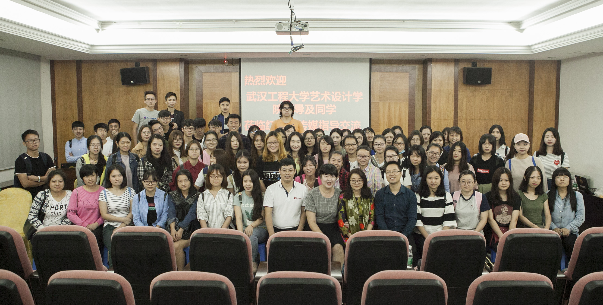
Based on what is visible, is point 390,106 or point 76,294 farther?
point 390,106

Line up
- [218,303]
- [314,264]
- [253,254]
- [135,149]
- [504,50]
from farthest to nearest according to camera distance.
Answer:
[504,50] → [135,149] → [253,254] → [314,264] → [218,303]

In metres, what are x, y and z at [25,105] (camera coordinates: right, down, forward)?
(-5.14, -0.87, 6.73)

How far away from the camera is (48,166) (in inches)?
197

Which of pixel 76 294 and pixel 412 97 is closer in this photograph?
pixel 76 294

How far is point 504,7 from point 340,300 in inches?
221

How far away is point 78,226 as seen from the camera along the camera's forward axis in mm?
2443

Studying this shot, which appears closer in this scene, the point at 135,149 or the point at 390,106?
the point at 135,149

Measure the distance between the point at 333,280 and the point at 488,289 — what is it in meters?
0.68

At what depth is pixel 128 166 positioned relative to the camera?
4289 millimetres

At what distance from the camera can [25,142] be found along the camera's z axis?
4.81 meters

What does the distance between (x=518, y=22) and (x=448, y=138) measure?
9.08 ft

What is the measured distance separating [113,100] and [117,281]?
21.8ft

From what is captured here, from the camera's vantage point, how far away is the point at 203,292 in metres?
1.59

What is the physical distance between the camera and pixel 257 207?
3598 mm

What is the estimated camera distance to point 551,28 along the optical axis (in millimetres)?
6012

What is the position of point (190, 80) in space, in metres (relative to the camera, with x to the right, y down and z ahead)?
(-2.27, -1.47, 7.38)

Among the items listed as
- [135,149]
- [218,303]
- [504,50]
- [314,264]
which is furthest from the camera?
[504,50]

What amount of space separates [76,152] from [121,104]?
5.57ft

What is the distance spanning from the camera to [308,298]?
5.32 ft

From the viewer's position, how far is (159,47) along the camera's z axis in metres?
6.44

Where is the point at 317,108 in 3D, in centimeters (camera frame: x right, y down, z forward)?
(32, -89, 733)

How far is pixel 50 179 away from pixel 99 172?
80 centimetres
